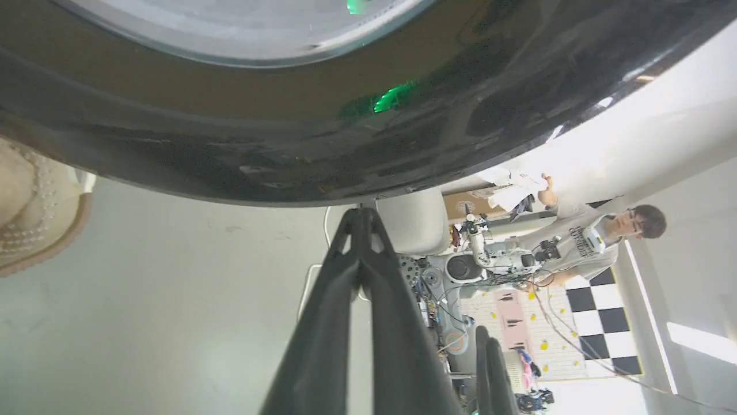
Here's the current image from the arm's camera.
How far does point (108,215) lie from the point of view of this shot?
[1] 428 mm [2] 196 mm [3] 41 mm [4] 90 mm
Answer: 1
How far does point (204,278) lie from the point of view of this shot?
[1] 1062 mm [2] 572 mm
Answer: 2
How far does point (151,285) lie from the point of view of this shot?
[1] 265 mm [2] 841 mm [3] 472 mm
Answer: 3
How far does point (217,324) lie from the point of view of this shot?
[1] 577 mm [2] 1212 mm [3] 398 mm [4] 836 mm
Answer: 1
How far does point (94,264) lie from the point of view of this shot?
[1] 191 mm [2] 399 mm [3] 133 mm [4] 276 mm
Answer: 2
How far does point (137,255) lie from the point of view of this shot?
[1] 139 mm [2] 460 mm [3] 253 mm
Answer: 2
